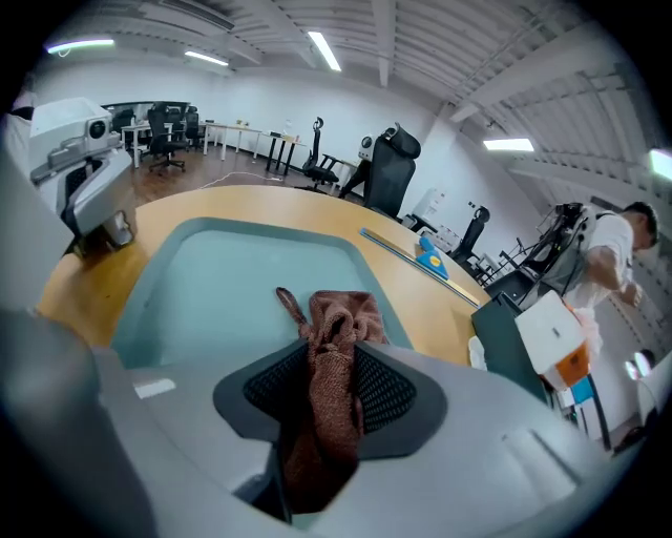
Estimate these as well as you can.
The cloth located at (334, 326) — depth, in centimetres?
~10.7 cm.
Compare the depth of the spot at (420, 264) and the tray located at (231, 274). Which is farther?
The spot at (420, 264).
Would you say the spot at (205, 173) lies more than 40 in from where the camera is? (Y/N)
Y.
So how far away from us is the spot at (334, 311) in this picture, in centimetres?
~11.0 cm.
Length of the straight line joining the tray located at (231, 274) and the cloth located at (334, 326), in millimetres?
~111 mm.
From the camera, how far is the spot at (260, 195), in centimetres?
~29.4 cm.
